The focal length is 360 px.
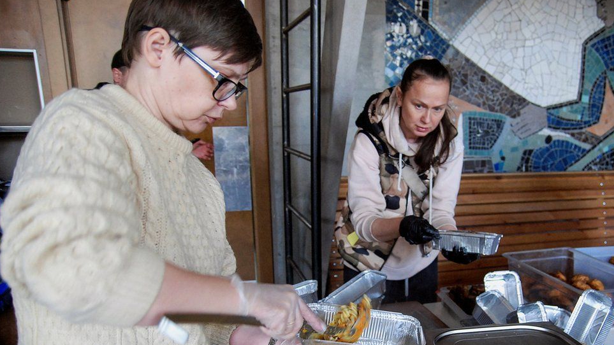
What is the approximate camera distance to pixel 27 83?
232 cm

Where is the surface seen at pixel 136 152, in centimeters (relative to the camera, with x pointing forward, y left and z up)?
(63, 30, 4)

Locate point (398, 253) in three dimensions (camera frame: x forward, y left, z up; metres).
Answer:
(1.81, -0.46, -0.41)

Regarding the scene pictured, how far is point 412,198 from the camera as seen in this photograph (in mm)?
1811

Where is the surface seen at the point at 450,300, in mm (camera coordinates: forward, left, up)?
(1530, -611, -544)

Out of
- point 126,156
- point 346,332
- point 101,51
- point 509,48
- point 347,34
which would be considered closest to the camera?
point 126,156

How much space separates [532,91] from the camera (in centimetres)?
310

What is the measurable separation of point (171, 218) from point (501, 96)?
3112 millimetres

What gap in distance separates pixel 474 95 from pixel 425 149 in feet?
5.29

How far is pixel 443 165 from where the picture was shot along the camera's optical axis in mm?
1788

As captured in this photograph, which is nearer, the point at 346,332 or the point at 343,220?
the point at 346,332

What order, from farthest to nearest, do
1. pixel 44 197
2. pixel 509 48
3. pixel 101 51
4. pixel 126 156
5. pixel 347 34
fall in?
pixel 509 48 > pixel 101 51 > pixel 347 34 > pixel 126 156 > pixel 44 197

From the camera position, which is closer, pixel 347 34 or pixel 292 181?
pixel 347 34

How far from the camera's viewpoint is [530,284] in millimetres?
1555

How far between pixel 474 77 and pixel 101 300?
3170 millimetres

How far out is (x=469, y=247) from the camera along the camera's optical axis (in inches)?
51.5

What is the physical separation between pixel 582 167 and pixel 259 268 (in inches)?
122

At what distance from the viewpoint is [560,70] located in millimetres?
3122

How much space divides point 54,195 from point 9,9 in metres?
2.51

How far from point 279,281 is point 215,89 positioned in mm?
2502

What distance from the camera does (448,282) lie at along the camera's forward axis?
322cm

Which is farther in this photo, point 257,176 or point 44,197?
point 257,176

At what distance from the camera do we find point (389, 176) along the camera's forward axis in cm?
175
